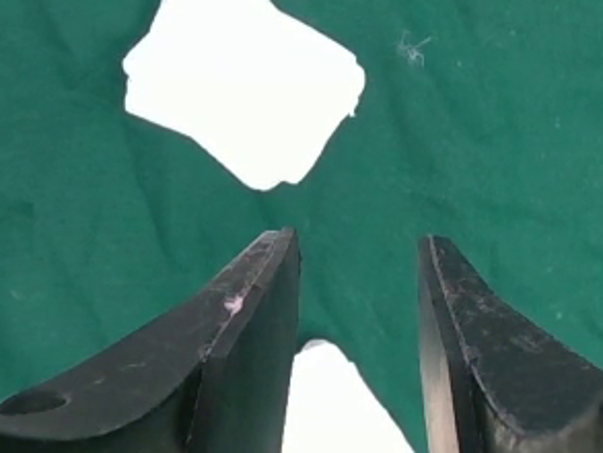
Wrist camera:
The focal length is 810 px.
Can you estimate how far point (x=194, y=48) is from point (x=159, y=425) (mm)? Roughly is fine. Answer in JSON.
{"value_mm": 201}
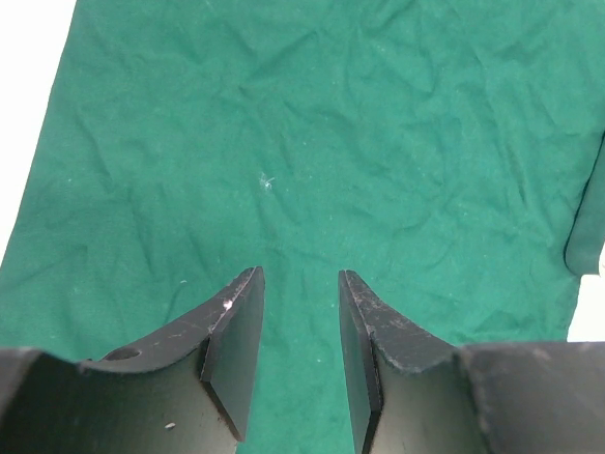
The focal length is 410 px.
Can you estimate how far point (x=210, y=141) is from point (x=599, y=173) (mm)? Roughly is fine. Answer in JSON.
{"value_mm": 450}
